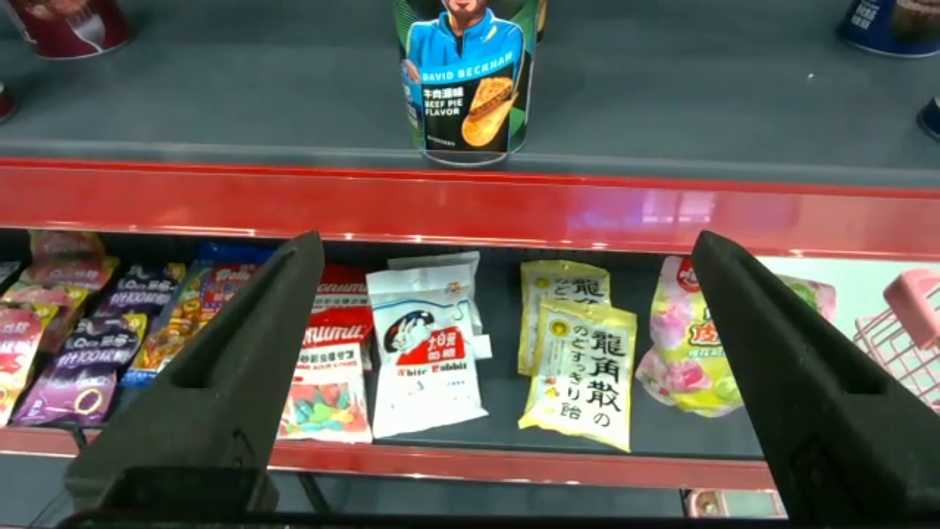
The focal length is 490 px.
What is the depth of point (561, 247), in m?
0.27
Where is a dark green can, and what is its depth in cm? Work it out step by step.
Pixel: (463, 81)
Edges: (403, 83), (530, 83)
Span in the image = 530 - 403 = 127 px
Real span ≈ 6.2 cm
Depth = focal length × real span / span in the image = 490 × 6.2 / 127 = 23.9 cm
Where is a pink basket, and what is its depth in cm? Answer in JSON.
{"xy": [904, 338], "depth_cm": 49.5}
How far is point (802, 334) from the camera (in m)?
0.09
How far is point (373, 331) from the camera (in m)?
0.64
